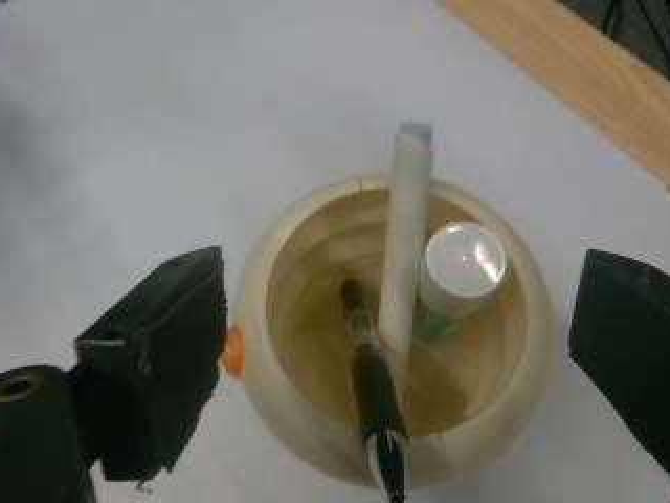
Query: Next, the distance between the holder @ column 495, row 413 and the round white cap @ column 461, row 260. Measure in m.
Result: ~0.05 metres
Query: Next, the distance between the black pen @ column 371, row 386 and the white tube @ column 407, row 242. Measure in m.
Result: ~0.05 metres
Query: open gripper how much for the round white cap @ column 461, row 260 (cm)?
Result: ~3 centimetres
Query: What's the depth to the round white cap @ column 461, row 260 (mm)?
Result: ~141 millimetres
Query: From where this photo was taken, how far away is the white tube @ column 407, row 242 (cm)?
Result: ~15 centimetres
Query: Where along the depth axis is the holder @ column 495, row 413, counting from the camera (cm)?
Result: ~12 centimetres
